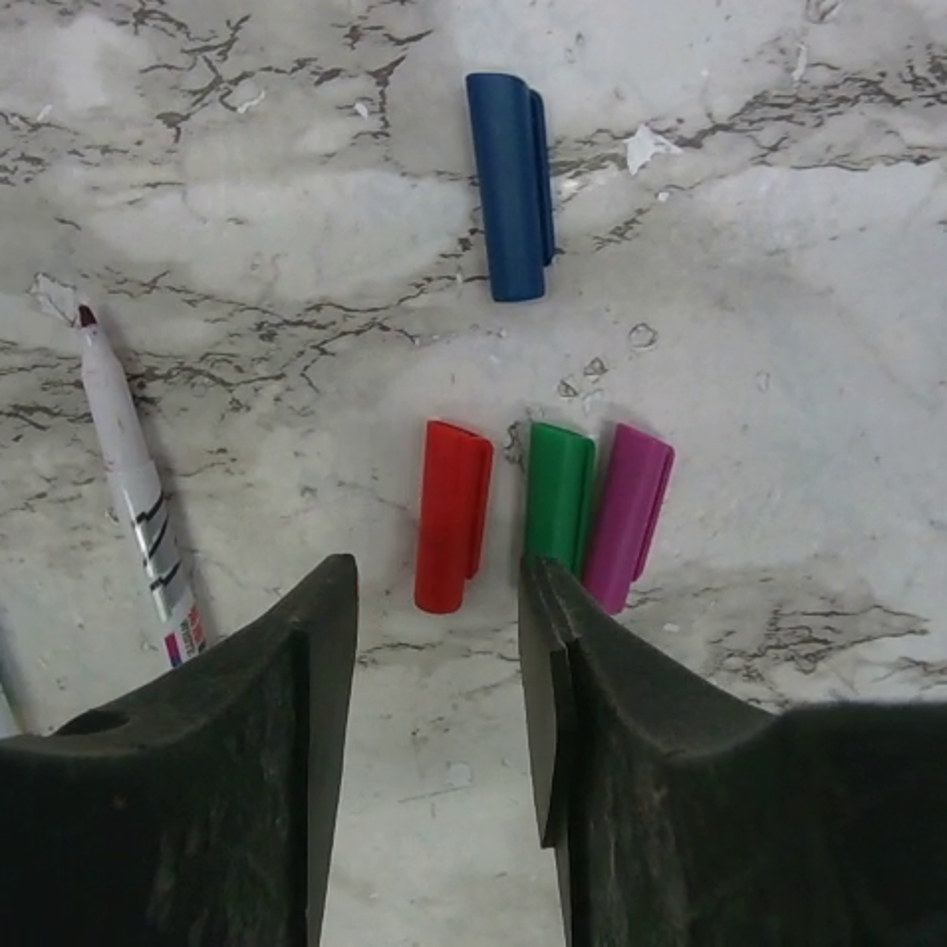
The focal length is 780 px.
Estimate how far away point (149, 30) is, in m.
0.15
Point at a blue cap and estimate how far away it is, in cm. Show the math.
Pixel: (507, 112)
Edge pixels: (502, 74), (529, 299)
Size in pixels = sqrt((529 - 502)^2 + (299 - 74)^2) = 227 px
Physical size ≈ 4.1 cm
Distance = focal length * physical size / size in pixels = 780 * 4.1 / 227 = 14.1 cm
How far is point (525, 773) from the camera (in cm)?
19.4
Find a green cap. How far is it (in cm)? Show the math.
Pixel: (560, 455)
Edge pixels: (526, 497), (590, 500)
Size in pixels = sqrt((590 - 526)^2 + (500 - 497)^2) = 64 px
Physical size ≈ 1.4 cm
Distance = focal length * physical size / size in pixels = 780 * 1.4 / 64 = 17.1 cm
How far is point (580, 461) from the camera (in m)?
0.16
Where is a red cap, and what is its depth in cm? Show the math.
Pixel: (459, 455)
Edge pixels: (446, 611), (460, 427)
Size in pixels = sqrt((460 - 446)^2 + (611 - 427)^2) = 185 px
Physical size ≈ 4.1 cm
Distance = focal length * physical size / size in pixels = 780 * 4.1 / 185 = 17.3 cm
